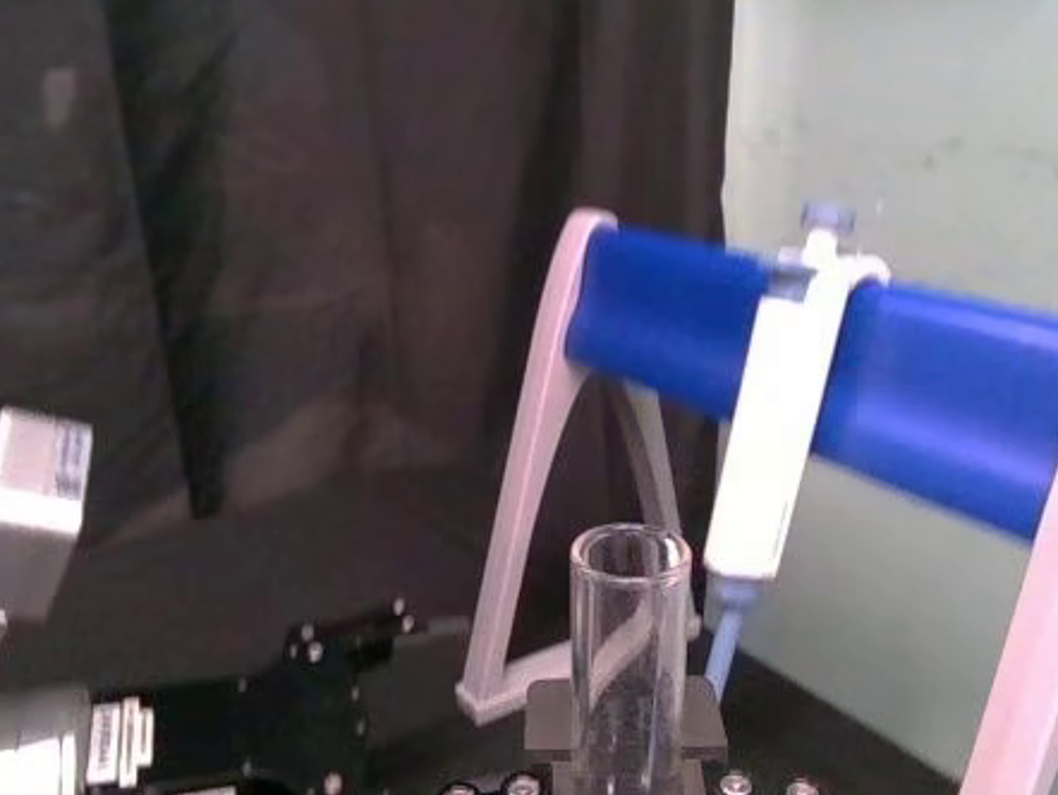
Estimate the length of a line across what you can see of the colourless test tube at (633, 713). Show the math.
Actual size ~ 1.6 cm
Edges: (575, 713), (680, 713)
Apparent size = 680 - 575 = 105 px
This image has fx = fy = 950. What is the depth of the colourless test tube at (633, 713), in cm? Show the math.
Distance = focal length * actual size / apparent size = 950 * 1.6 / 105 = 14.5 cm
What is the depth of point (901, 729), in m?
0.888
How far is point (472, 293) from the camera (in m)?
0.847
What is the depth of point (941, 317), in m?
0.320
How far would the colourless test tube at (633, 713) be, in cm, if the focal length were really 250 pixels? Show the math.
Distance = focal length * actual size / apparent size = 250 * 1.6 / 105 = 3.8 cm
